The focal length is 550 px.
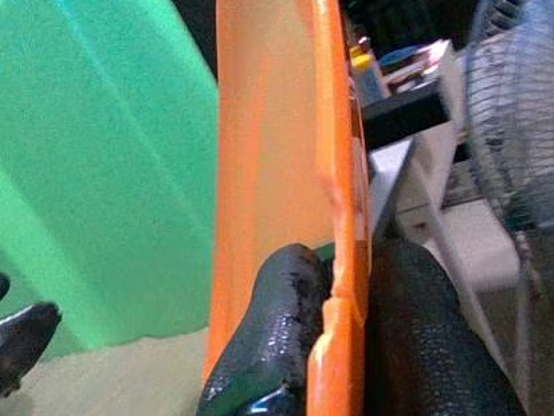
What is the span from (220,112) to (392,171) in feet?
1.604

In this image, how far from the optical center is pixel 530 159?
438 mm

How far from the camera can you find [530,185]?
44.6 centimetres

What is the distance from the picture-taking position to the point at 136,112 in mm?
376

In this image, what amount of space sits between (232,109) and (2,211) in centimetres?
38.0

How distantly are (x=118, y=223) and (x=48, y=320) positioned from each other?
0.563 ft

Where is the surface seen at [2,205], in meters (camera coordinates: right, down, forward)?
(-0.243, -0.002, 0.493)

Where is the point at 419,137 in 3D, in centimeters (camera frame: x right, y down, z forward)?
(19.4, -9.6, 74.0)

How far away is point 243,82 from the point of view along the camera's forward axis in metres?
0.183

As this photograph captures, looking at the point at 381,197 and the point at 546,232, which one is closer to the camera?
the point at 546,232

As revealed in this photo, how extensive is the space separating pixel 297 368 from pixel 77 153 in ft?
1.287

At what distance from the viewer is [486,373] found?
0.062 metres

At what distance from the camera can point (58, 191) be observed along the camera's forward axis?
1.481 ft

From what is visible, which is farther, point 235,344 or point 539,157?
point 539,157

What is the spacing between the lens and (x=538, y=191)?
0.444 metres

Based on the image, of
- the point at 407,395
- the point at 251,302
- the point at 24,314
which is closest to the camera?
the point at 407,395

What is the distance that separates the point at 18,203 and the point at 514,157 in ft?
1.390

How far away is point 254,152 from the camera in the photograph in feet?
0.611

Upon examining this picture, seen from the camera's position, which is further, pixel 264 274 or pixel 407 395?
pixel 264 274

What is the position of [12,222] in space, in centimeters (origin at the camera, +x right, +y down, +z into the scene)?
(-23.6, 1.3, 49.8)

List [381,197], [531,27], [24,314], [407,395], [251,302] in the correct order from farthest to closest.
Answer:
[381,197] > [531,27] > [24,314] > [251,302] > [407,395]

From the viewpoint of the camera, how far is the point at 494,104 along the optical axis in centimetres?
43.8

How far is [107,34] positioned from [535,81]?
315mm
